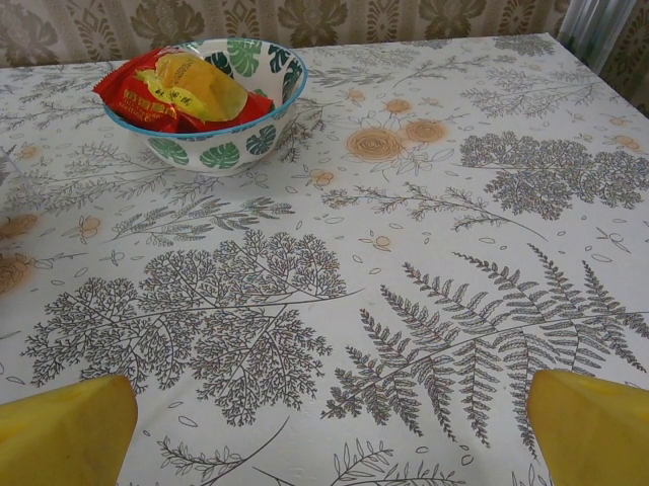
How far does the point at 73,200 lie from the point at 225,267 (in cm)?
12.2

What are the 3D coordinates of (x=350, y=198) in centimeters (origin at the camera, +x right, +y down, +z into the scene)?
(1.4, -2.7, 24.8)

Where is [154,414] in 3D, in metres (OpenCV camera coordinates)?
(-0.072, 0.072, 0.164)

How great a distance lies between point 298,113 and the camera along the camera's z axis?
31.5 centimetres

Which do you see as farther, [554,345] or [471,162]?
[471,162]

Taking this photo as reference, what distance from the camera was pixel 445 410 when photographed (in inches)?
6.39

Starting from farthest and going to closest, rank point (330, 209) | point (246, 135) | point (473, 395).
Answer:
point (330, 209), point (246, 135), point (473, 395)

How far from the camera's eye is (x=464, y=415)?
16.1 centimetres

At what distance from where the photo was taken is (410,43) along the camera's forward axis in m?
0.398

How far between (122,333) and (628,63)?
0.487m

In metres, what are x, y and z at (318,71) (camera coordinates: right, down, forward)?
(-0.008, -0.157, 0.361)

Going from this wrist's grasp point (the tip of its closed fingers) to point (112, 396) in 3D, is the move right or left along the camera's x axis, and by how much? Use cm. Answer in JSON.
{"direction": "left", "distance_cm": 4.8}

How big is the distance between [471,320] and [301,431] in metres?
0.094

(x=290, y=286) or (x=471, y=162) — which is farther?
(x=471, y=162)

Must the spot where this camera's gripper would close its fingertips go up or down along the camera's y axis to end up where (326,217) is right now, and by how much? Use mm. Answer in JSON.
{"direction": "up", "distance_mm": 51}

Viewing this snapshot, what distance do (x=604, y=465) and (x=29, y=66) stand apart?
524 millimetres

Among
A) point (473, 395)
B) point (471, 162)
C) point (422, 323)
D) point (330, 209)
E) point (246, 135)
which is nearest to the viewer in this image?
point (473, 395)

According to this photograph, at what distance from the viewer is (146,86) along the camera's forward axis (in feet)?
0.754

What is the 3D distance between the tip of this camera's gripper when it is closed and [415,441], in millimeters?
82

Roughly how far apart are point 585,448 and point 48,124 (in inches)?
15.22

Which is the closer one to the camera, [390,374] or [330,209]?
[390,374]

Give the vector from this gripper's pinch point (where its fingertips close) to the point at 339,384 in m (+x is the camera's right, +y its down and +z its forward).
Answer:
(0.004, 0.026, 0.077)

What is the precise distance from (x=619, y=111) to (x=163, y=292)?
0.357 metres

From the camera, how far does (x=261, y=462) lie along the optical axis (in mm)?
151

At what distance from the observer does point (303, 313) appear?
194 millimetres

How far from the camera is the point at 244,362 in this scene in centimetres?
17.8

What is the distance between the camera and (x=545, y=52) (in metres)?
0.380
